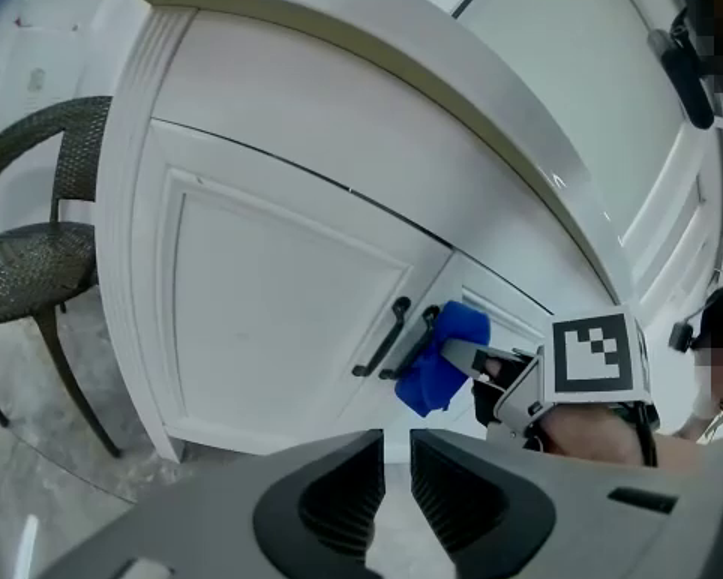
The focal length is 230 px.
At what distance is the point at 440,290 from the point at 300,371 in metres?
0.195

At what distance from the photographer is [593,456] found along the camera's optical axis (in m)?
0.075

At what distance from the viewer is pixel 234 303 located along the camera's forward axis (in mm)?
219

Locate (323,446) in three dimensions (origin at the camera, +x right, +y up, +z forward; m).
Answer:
(-0.018, -0.064, 0.081)

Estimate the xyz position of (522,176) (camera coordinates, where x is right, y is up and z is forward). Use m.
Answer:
(0.146, 0.113, 0.173)

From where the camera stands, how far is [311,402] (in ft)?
1.002

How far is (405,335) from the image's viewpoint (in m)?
0.257

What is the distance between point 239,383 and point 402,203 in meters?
0.290

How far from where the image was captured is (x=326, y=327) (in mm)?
244

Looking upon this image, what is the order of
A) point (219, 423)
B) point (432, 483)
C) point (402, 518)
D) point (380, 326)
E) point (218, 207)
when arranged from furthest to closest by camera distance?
point (402, 518) > point (219, 423) > point (380, 326) > point (218, 207) > point (432, 483)

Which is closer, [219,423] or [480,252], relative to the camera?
[480,252]

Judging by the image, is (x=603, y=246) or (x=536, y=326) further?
(x=536, y=326)

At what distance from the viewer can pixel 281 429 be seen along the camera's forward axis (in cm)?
33.7

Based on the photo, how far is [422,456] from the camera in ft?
0.271

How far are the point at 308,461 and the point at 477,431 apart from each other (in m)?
0.550

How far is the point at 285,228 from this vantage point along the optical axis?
190 millimetres

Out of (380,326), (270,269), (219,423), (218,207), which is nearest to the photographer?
(218,207)

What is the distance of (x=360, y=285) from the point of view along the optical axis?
0.731 ft

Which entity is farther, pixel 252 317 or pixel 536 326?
pixel 536 326

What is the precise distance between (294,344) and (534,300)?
31.0 cm

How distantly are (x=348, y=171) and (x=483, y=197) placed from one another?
121 mm

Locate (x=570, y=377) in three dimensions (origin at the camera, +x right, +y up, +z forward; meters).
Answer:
(0.128, -0.052, 0.097)
